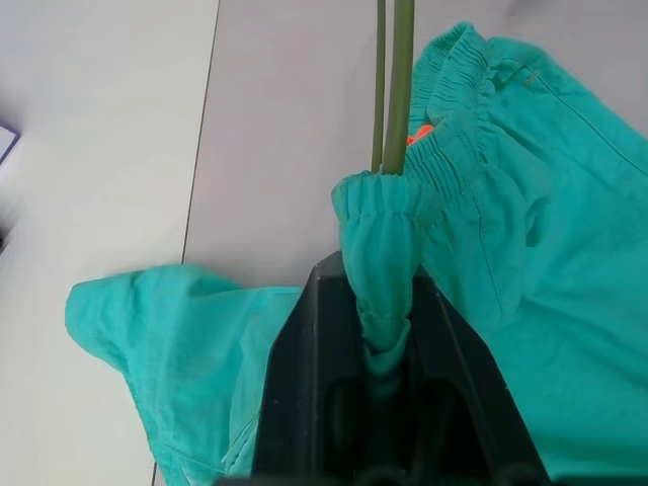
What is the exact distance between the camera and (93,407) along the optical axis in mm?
270

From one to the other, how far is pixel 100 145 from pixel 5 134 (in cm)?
10.8

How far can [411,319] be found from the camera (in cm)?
6.5

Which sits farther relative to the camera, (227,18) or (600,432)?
(227,18)

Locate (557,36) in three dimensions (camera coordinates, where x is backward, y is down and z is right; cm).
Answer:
(-25.0, -13.4, 14.9)

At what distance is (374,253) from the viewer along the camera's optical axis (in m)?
0.066

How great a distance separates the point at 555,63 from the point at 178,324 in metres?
0.261

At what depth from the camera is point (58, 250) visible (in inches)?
12.56

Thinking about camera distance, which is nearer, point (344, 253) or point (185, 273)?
point (344, 253)

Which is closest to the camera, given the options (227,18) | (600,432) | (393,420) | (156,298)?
(393,420)

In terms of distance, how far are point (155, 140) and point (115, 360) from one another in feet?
0.572

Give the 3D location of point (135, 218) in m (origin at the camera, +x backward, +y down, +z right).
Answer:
(-0.307, -0.022, -0.145)

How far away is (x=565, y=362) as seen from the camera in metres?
0.195

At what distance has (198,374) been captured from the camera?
0.212 m

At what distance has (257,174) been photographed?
0.286 m

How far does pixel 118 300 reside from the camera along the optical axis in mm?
254

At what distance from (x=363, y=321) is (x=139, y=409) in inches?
8.54

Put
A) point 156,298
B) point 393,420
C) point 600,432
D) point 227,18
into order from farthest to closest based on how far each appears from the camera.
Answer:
1. point 227,18
2. point 156,298
3. point 600,432
4. point 393,420

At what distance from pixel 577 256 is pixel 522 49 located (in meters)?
0.121

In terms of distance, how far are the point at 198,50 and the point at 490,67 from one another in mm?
240

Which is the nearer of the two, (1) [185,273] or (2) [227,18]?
(1) [185,273]

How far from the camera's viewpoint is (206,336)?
0.725ft

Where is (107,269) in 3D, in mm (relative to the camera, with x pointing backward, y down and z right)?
(-300, 17, -163)
